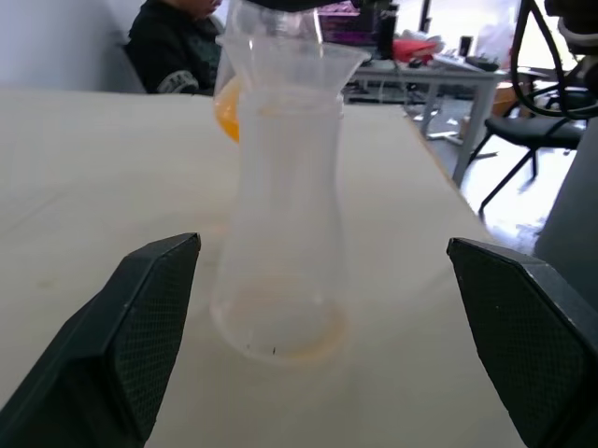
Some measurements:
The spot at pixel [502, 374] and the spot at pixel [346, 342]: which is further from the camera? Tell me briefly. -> The farther one is the spot at pixel [346, 342].
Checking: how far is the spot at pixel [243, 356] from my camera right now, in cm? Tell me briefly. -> 18.4 centimetres, roughly.
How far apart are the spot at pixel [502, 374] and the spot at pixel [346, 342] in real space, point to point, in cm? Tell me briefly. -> Straight line: 13.0 centimetres.
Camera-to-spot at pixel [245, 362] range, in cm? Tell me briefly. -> Its depth is about 18.1 centimetres.
